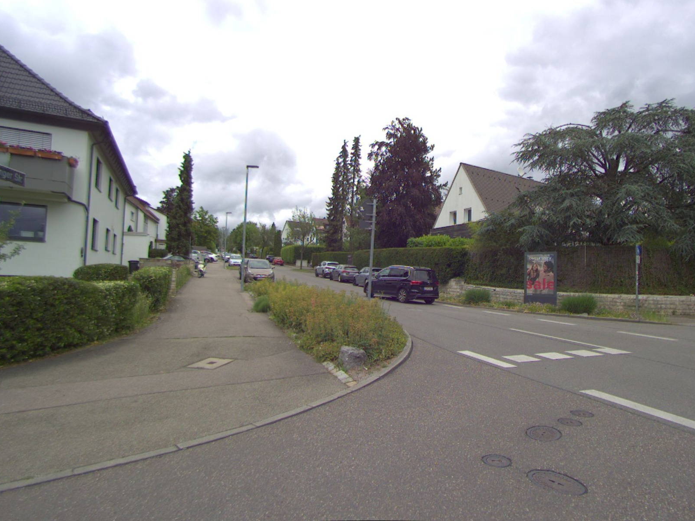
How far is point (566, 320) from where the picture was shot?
13221 mm

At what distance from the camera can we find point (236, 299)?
1720 cm

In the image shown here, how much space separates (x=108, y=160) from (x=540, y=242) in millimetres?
23221

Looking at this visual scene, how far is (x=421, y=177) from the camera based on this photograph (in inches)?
2293

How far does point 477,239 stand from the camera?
24.3 metres

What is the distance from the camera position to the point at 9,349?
274 inches

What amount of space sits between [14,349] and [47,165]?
1211cm

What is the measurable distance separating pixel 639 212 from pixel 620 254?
2544 mm

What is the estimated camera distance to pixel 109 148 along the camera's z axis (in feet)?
70.8

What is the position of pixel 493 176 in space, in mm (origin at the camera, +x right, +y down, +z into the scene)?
(14248, -7834, 40904)

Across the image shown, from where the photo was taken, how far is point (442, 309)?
15400mm

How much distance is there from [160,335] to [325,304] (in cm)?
352

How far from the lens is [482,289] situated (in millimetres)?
19603

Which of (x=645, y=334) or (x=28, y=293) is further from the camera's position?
(x=645, y=334)

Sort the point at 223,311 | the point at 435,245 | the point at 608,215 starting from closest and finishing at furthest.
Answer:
1. the point at 223,311
2. the point at 608,215
3. the point at 435,245

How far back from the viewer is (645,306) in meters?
16.1

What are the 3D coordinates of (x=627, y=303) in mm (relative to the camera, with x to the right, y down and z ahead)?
(11267, 1672, 16488)

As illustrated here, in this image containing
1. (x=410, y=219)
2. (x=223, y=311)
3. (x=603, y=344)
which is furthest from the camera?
(x=410, y=219)

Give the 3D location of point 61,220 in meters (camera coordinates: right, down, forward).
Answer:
(-11.37, -1.54, 17.84)

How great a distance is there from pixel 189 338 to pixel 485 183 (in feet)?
116

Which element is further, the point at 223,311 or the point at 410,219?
the point at 410,219

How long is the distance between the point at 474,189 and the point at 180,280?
25.5 metres

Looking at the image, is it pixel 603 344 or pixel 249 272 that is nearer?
pixel 603 344
